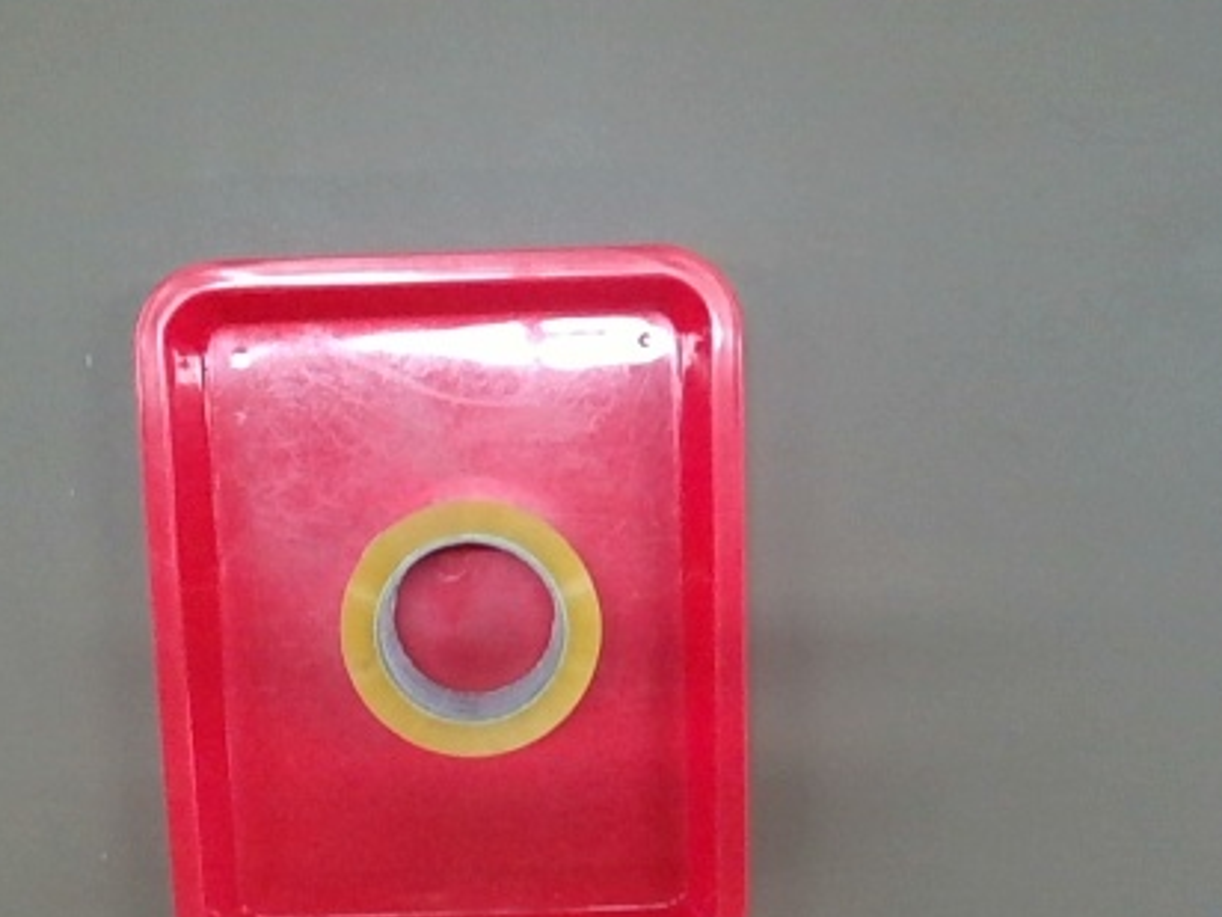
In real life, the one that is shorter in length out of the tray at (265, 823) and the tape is the tape.
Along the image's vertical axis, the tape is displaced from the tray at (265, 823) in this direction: up.
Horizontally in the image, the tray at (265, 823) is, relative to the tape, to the left.
